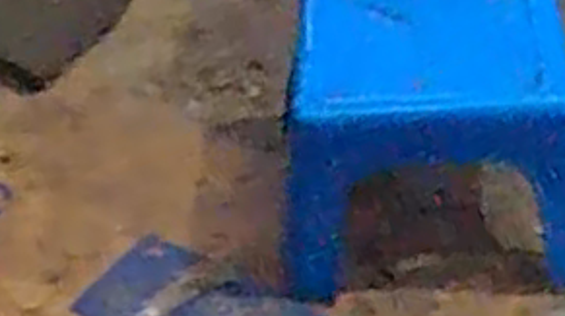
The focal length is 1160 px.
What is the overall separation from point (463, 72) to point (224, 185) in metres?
0.296

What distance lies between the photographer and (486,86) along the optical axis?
0.998 metres

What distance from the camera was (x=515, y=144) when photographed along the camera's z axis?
1011 millimetres

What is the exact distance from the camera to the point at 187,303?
1.090m

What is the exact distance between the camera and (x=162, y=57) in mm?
1334

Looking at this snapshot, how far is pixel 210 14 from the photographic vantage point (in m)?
1.371

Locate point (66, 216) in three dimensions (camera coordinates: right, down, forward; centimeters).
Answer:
(-21.4, 5.8, 118.0)

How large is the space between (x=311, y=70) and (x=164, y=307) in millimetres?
258

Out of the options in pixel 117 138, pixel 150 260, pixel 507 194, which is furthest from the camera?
pixel 117 138

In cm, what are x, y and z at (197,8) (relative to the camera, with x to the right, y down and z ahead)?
(-10.2, -17.9, 139.4)

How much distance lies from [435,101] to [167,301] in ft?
1.038

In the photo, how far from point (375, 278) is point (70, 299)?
0.285 meters

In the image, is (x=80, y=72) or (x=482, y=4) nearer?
(x=482, y=4)

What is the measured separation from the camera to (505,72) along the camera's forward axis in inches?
39.45

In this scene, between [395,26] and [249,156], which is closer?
[395,26]

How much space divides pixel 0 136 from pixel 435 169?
1.613ft

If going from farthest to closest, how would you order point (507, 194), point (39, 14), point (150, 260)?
point (39, 14) > point (150, 260) > point (507, 194)

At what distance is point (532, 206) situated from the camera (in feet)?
3.409

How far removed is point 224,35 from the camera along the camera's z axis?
1328mm

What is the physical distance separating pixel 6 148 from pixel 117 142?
0.114 meters

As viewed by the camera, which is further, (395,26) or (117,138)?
(117,138)

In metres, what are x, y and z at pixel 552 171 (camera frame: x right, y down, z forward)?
(0.241, 0.013, 1.024)

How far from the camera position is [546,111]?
0.987m
